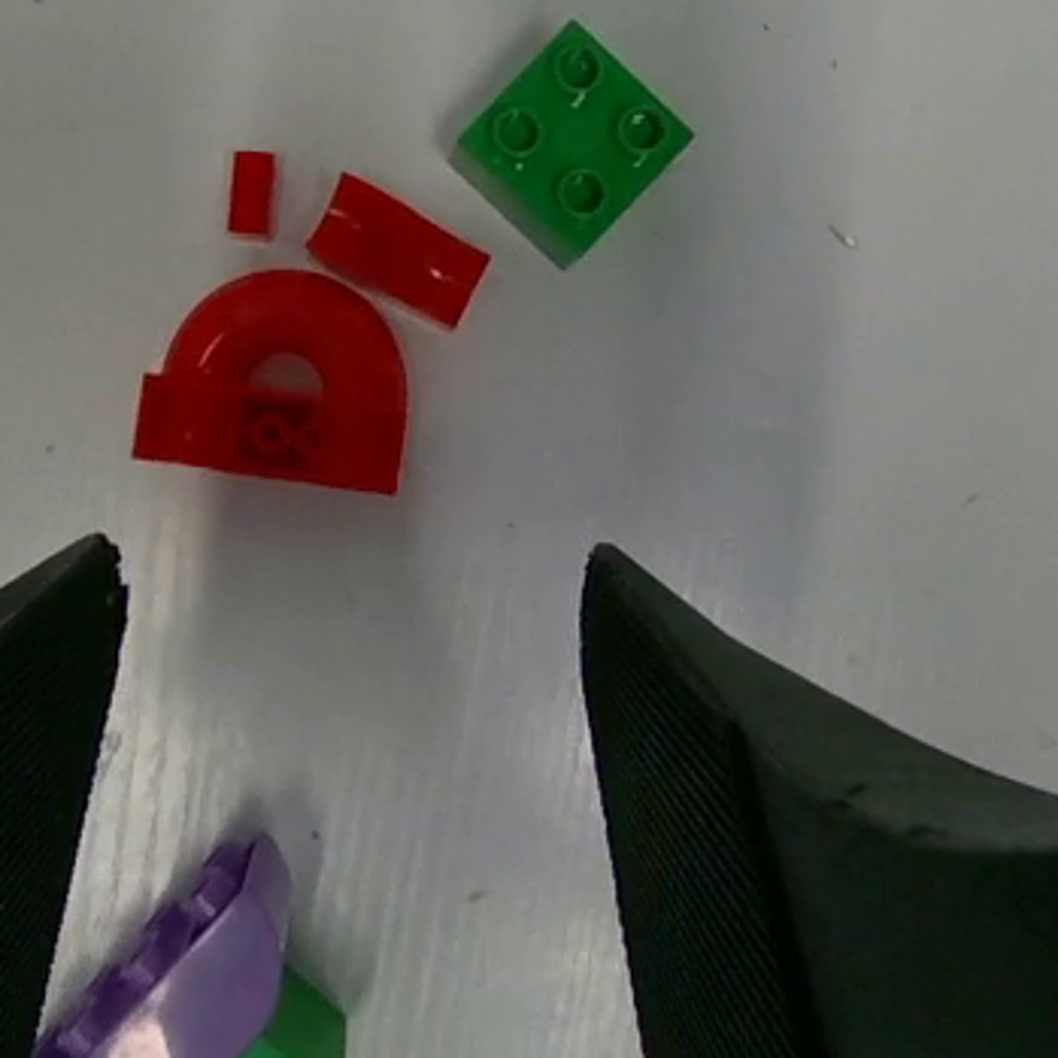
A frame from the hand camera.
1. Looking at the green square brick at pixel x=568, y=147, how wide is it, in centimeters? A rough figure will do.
That'd be about 3 centimeters.
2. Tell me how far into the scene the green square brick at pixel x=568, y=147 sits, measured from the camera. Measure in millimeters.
About 216 millimeters.
